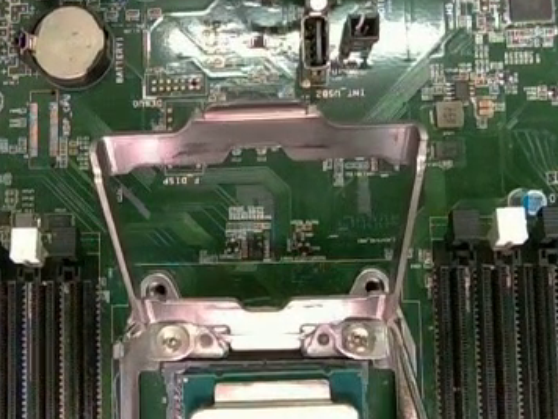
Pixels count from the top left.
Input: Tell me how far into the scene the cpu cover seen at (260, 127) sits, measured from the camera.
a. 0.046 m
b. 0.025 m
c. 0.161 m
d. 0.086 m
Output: c
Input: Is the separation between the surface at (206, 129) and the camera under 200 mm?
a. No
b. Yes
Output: b
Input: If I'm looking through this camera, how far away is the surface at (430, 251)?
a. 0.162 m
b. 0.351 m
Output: a
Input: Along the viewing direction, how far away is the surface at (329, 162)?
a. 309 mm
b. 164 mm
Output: b
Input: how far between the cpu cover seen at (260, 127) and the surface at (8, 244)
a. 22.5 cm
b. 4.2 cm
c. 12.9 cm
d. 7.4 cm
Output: d
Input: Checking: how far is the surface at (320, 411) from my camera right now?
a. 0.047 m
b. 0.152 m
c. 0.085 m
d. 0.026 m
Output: b
